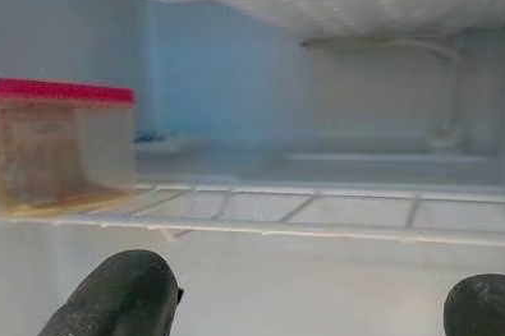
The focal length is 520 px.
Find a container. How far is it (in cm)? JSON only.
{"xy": [46, 146], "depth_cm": 26.8}
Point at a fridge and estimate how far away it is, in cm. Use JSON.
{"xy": [395, 123], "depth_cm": 42.6}
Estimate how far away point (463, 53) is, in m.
0.39
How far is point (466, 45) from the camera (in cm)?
38.8
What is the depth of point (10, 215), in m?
0.28
